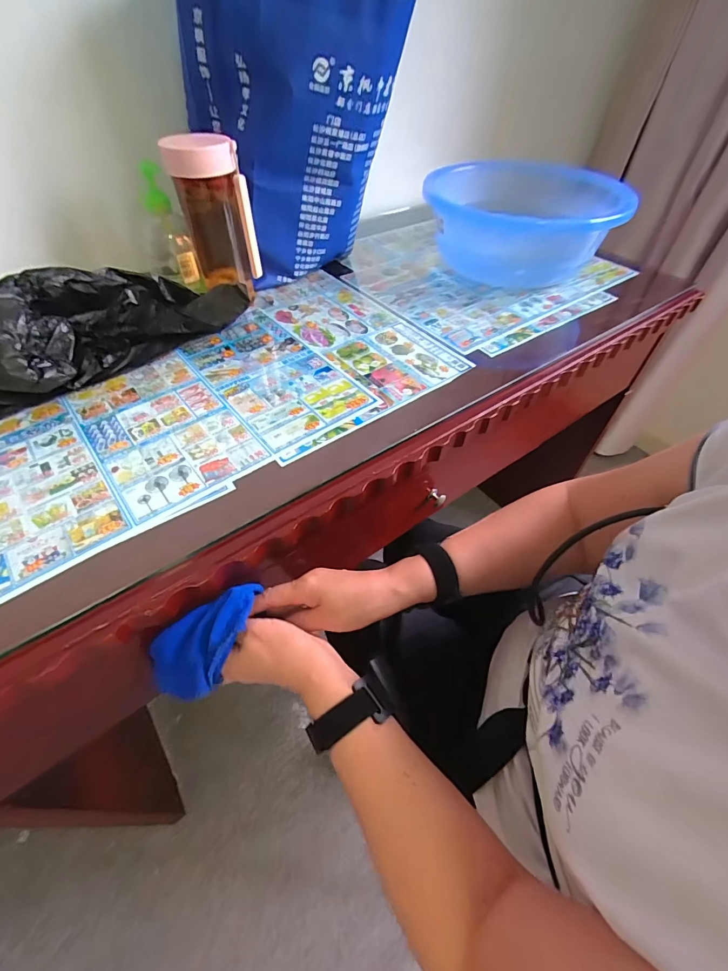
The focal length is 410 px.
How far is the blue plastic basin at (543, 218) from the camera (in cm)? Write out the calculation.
Edges: (422, 195), (639, 196)
Actual size ~ 36.9 cm
Size in pixels = sqrt((639 - 422)**2 + (196 - 195)**2) = 217 px
Depth = focal length * actual size / size in pixels = 410 * 36.9 / 217 = 69.7 cm
